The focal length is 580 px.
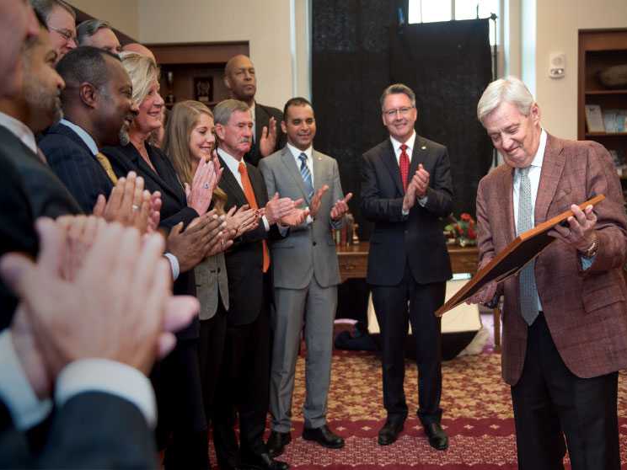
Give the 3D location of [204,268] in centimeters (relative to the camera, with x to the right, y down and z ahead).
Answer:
(-46, 14, 247)

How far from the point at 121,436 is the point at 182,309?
158 millimetres

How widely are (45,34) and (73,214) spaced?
0.98 ft

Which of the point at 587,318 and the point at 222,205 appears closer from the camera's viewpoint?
the point at 587,318

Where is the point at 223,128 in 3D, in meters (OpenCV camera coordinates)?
(-0.47, -0.56, 3.09)

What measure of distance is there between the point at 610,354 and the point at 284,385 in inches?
72.7

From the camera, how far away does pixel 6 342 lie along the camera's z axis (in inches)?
21.7

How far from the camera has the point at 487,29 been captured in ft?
20.0

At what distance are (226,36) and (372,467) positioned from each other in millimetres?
4647

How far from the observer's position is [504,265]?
5.68ft

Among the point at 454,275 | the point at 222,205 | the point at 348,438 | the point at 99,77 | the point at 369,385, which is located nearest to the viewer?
the point at 99,77

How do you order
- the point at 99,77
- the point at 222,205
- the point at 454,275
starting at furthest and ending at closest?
the point at 454,275
the point at 222,205
the point at 99,77

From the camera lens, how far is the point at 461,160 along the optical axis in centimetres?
635

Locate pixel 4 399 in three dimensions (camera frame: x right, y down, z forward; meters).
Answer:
(-0.28, 0.15, 0.54)

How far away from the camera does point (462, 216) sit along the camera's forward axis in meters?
5.30

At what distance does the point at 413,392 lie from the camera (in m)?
4.10

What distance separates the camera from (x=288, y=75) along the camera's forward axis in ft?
19.6

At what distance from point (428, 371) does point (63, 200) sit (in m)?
2.95

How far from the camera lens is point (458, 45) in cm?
617

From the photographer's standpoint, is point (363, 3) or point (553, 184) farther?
point (363, 3)

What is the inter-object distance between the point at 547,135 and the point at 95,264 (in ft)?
6.12

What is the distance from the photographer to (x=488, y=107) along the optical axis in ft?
6.82

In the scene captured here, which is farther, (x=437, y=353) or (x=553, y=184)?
(x=437, y=353)
